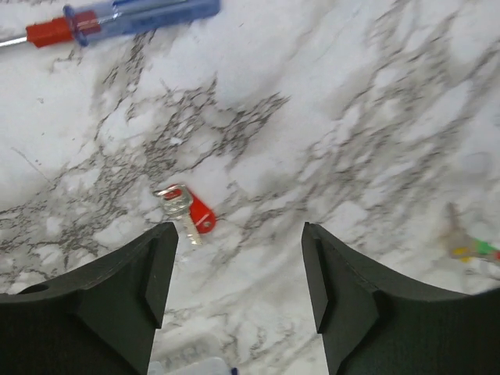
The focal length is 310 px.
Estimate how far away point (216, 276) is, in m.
0.264
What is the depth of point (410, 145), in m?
0.266
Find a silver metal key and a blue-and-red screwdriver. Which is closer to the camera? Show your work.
Silver metal key: pixel (177, 206), depth ~ 24.2 cm
Blue-and-red screwdriver: pixel (99, 21), depth ~ 18.9 cm
Comparison: 18.9 < 24.2
Answer: blue-and-red screwdriver
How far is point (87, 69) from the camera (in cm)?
20.8
